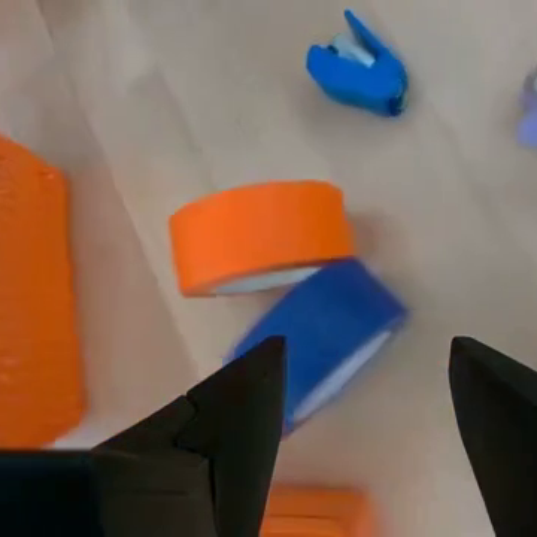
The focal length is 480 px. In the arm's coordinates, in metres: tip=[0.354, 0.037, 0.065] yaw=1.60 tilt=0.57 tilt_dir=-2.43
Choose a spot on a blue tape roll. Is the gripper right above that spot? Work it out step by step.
Blue tape roll: at (318, 342)
Spot straight below the gripper: (425, 340)
Gap right in the picture ~ -0.019 m
Gap up in the picture ~ 0.003 m
Picture right, in the arm's axes = (cos(yaw), sin(yaw)) = (cos(1.60), sin(1.60)) = (-0.029, 1.000)
Picture up, in the arm's axes = (-sin(yaw), cos(yaw)) = (-1.000, -0.029)
Move = gap right * picture right + gap up * picture up = -0.019 * (-0.029, 1.000) + 0.003 * (-1.000, -0.029) = (-0.002, -0.019) m
New position = tip + move = (0.354, 0.037) + (-0.002, -0.019) = (0.352, 0.018) m
Length of the move = sqrt((-0.002)**2 + (-0.019)**2) = 0.019 m
Lined up (within 0.02 m)? 0.019 < 0.02, so yes
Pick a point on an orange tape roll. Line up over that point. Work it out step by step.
Orange tape roll: at (261, 254)
Spot straight below the gripper: (425, 340)
Gap right in the picture ~ -0.035 m
Gap up in the picture ~ 0.027 m
Picture right, in the arm's axes = (cos(yaw), sin(yaw)) = (cos(1.60), sin(1.60)) = (-0.029, 1.000)
Picture up, in the arm's axes = (-sin(yaw), cos(yaw)) = (-1.000, -0.029)
Move = gap right * picture right + gap up * picture up = -0.035 * (-0.029, 1.000) + 0.027 * (-1.000, -0.029) = (-0.026, -0.036) m
New position = tip + move = (0.354, 0.037) + (-0.026, -0.036) = (0.328, 0.001) m
Length of the move = sqrt((-0.026)**2 + (-0.036)**2) = 0.044 m
Lined up before moving (within 0.02 m)? 0.044 >= 0.02, so no
